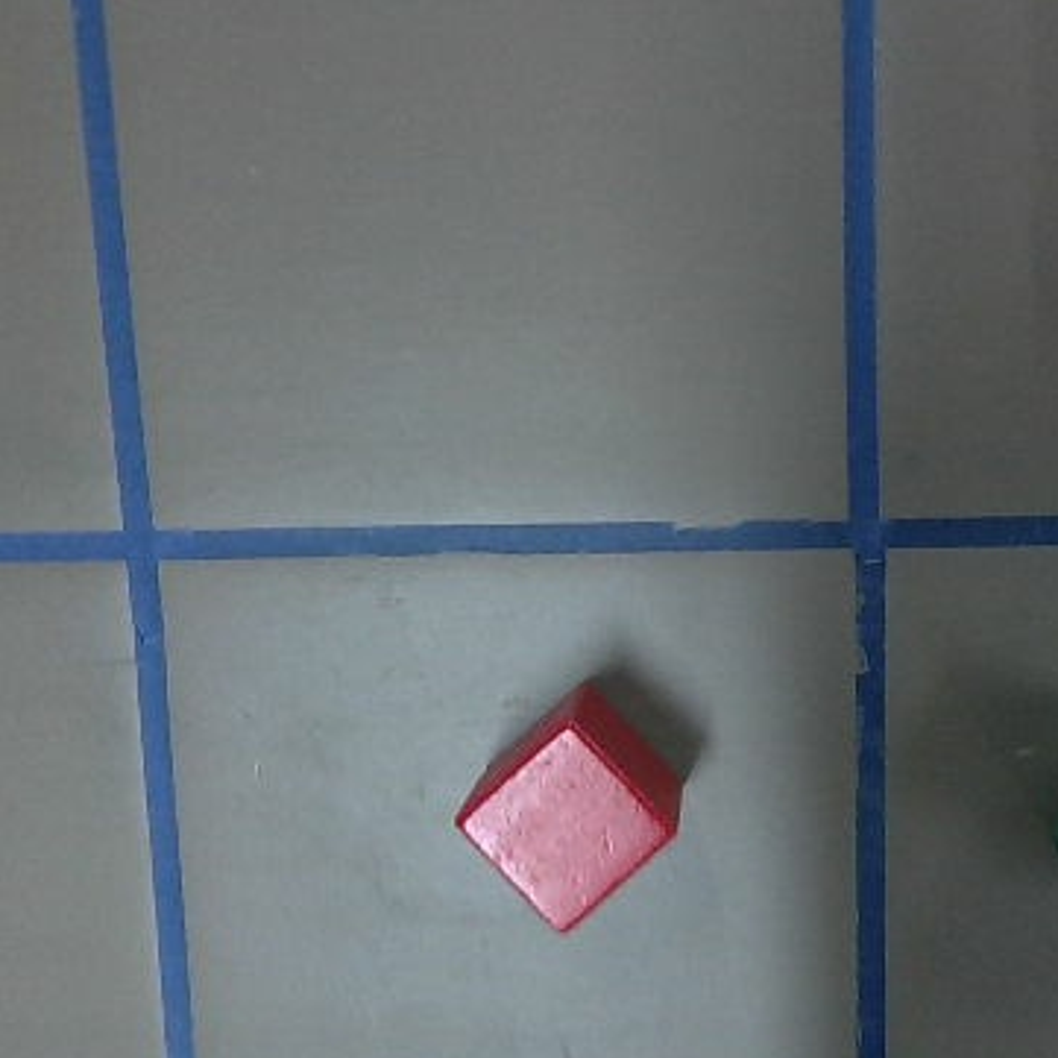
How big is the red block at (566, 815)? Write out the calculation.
Real span ≈ 6.2 cm
Edges: (504, 876), (644, 742)
Apparent span = √((644 - 504)² + (876 - 742)²) = 194 px
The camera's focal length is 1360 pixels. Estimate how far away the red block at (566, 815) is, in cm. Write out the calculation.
Depth = focal length × real span / apparent span = 1360 × 6.2 / 194 = 43.5 cm
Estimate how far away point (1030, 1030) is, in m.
0.470
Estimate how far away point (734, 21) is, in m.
0.421
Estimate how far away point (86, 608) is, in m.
0.452
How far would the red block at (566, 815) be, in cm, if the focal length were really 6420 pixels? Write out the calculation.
Depth = focal length × real span / apparent span = 6420 × 6.2 / 194 = 205.2 cm
